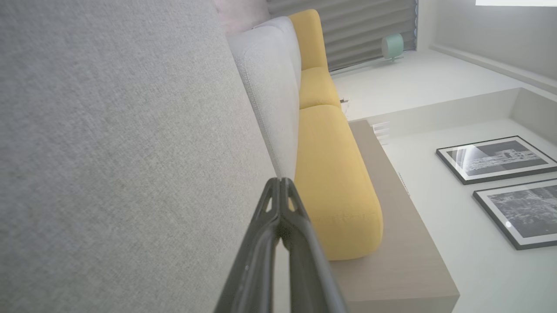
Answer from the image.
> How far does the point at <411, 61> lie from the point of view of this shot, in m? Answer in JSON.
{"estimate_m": 2.89}
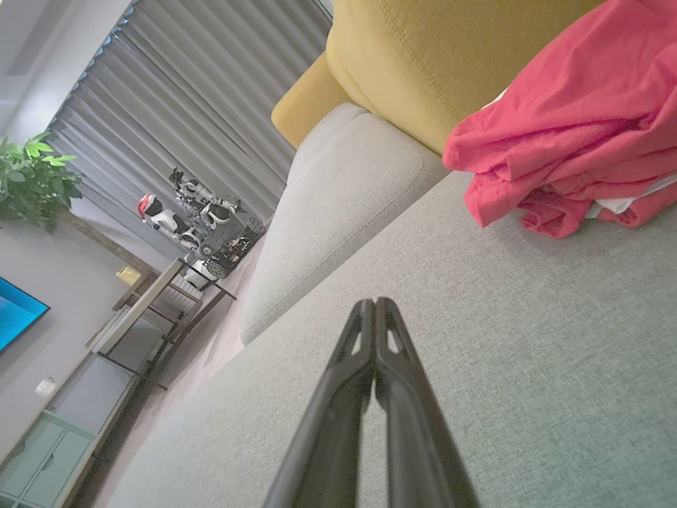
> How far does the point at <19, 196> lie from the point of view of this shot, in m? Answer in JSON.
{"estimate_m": 2.99}
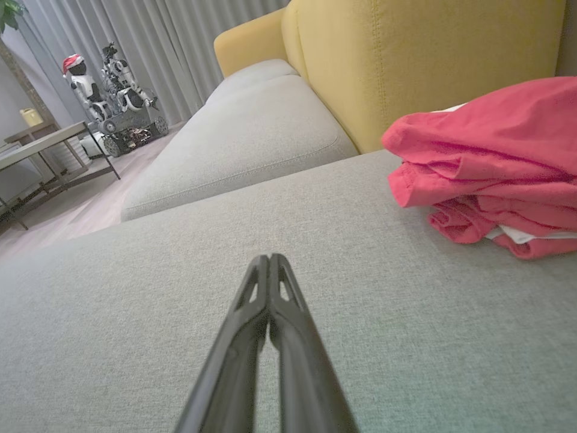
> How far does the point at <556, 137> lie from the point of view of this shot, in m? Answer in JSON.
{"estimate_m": 0.20}
